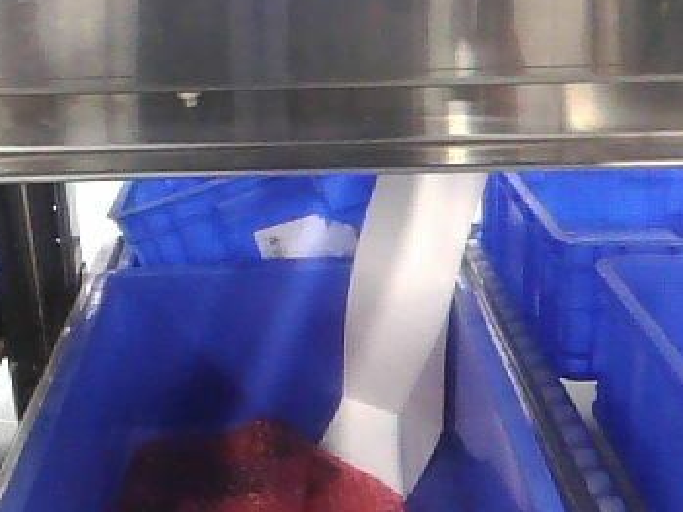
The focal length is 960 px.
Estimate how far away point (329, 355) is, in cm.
94.6
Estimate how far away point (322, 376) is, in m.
0.951
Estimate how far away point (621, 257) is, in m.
0.968
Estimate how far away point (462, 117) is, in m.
0.350
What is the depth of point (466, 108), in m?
0.349
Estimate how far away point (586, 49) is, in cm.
31.5
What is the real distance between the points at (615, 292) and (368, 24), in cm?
71.0
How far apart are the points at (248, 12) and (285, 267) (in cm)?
67.6
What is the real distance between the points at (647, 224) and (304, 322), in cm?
70.5
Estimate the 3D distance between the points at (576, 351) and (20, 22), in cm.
86.7
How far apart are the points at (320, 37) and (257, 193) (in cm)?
63.1
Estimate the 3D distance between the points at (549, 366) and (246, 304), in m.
0.370
